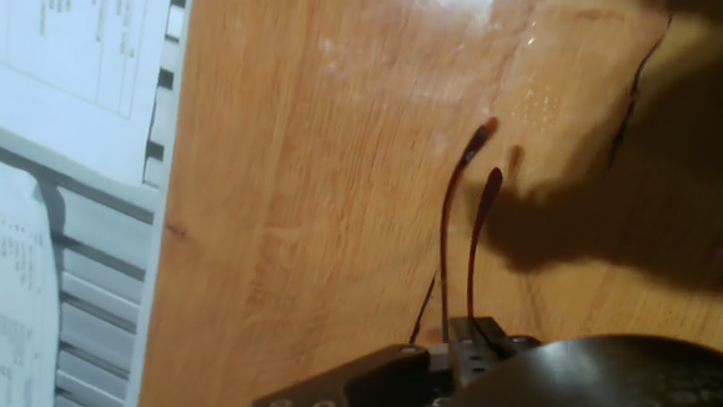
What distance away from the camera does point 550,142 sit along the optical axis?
0.27 metres

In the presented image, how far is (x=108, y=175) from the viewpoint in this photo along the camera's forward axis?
13.96 inches

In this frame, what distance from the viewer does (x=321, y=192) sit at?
31.5cm

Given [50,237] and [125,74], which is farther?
[50,237]

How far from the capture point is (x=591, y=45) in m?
0.25

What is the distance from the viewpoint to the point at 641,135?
257 mm

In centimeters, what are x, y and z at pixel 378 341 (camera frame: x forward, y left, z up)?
(33.9, -1.1, -8.3)

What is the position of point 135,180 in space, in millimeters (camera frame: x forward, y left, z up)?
(350, 138, 14)

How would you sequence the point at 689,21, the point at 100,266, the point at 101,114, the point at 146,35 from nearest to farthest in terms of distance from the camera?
the point at 689,21, the point at 146,35, the point at 101,114, the point at 100,266

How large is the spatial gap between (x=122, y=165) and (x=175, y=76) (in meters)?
0.07

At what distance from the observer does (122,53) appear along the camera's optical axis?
320 mm

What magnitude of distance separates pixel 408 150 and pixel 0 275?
319 millimetres

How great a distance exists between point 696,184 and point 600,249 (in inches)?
2.07

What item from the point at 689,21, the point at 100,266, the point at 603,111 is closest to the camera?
the point at 689,21

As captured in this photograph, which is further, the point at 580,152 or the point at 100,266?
the point at 100,266

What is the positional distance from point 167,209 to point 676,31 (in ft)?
0.94

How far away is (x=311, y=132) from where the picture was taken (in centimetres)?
30.3

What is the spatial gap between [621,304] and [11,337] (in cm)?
42.6

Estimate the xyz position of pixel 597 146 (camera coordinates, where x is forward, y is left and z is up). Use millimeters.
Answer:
(264, -111, 27)

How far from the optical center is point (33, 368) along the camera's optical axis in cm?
44.2

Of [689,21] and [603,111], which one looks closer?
[689,21]

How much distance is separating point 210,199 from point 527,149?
0.603 feet

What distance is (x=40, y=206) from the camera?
1.239ft
